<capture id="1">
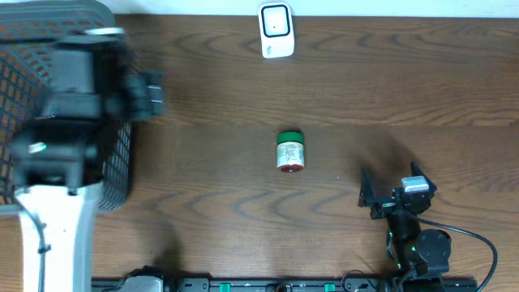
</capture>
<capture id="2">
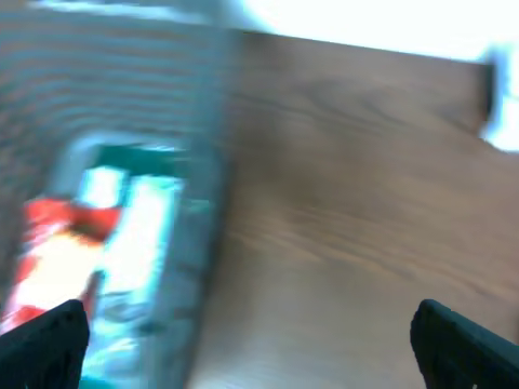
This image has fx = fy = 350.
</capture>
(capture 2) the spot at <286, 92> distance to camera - 54.0 cm
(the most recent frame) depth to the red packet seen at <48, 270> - 41.5 cm
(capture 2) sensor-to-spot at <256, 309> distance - 43.1 cm
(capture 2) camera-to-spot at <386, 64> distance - 55.0 cm
